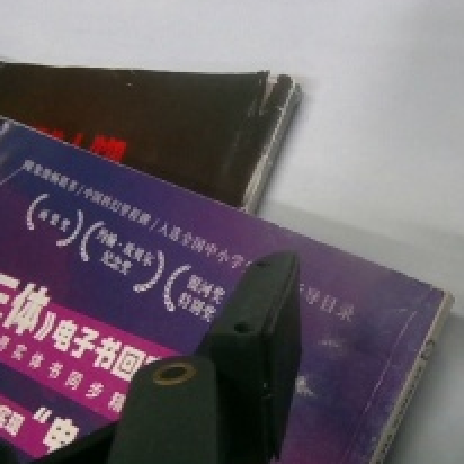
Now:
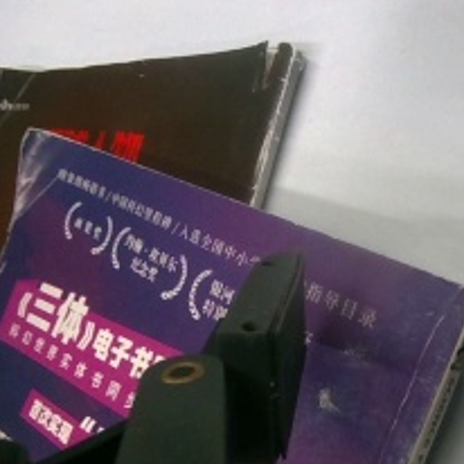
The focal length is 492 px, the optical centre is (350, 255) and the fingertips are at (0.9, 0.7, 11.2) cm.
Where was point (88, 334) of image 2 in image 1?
[48, 325]
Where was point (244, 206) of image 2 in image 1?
[229, 208]
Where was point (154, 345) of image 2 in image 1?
[123, 336]
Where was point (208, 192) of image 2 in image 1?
[193, 194]
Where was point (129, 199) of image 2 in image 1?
[104, 194]
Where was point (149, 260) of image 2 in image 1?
[123, 253]
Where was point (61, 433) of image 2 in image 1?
[10, 425]
